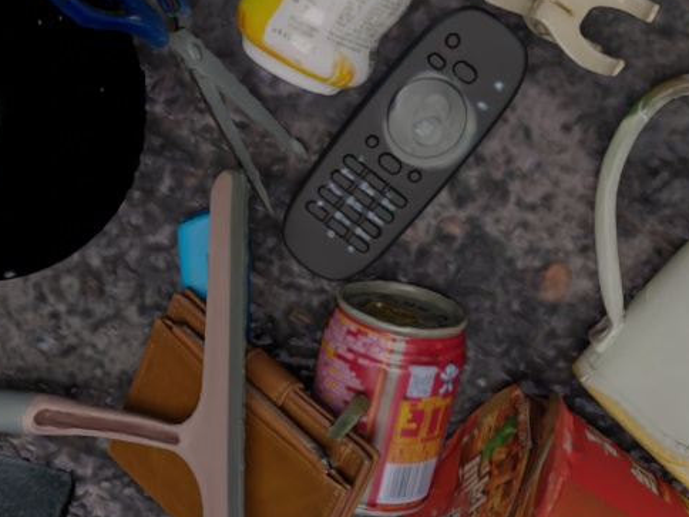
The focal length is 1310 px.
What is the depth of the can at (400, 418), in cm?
60.6
